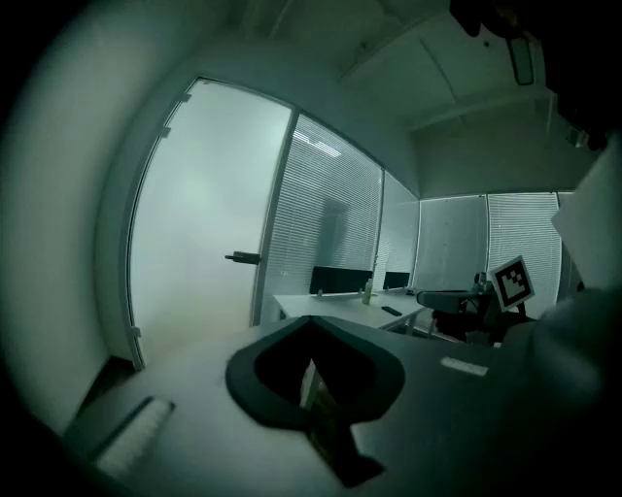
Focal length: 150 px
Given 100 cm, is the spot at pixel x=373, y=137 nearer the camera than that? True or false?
false

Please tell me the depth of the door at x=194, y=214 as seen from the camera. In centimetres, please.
Approximately 76.7 cm.

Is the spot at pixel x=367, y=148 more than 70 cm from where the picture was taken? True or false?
true

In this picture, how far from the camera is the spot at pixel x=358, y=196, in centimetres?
I'd estimate 143.5 cm.

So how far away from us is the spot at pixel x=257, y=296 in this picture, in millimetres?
It's about 991 mm away.

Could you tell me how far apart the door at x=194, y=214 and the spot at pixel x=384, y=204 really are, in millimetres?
About 1875 mm.

